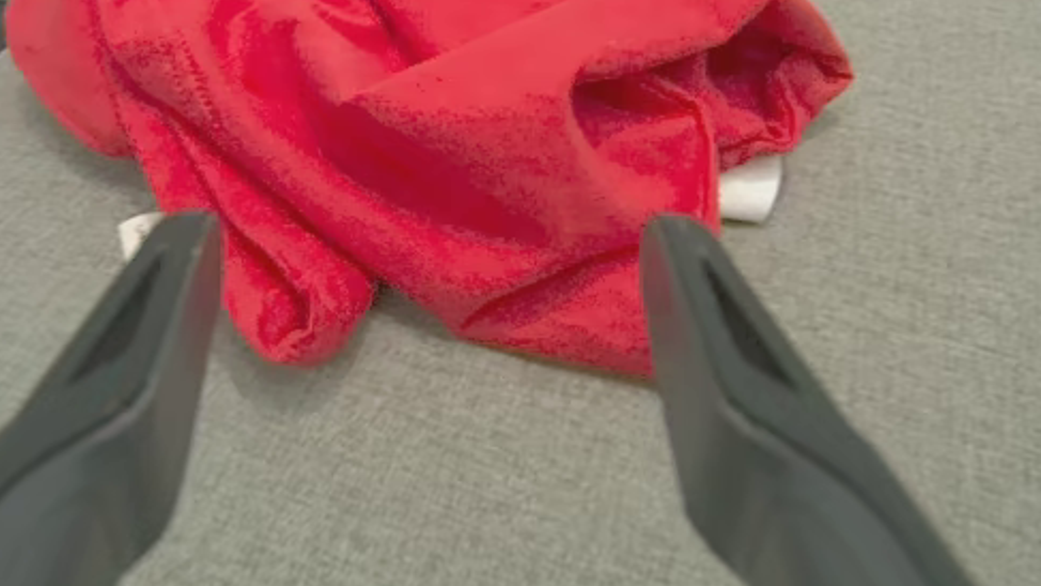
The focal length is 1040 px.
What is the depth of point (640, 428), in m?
0.212
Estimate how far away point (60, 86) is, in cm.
26.5
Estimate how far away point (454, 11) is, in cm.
26.2
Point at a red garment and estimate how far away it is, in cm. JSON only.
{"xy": [537, 67], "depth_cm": 21.2}
